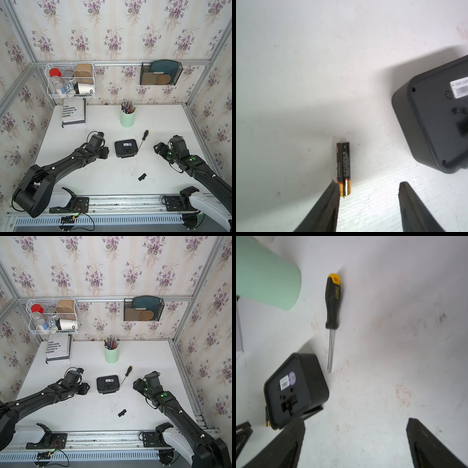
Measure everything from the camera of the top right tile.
### Give the end-effector-frame move to the alarm at (458, 112), all three parts. In centimetres, please. Spell it out.
ten centimetres to the right, two centimetres up, seven centimetres forward

### To grab the battery at (343, 168), do I steer left or right?
left

### Please estimate how far the battery at (343, 168) lies ahead of the gripper tips along its pointing axis. In centimetres, please. Spell it out.
three centimetres

